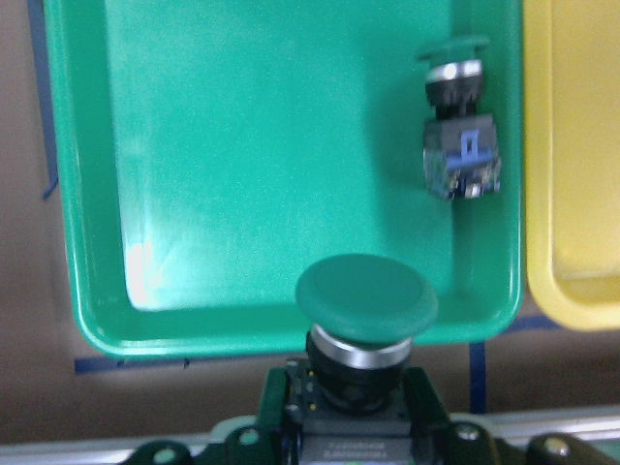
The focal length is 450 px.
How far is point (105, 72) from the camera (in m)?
0.255
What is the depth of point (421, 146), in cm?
26.5
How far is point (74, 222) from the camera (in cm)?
24.4
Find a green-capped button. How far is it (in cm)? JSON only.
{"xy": [369, 299], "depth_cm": 12.8}
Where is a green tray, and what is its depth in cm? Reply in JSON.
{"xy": [239, 138], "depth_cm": 26.2}
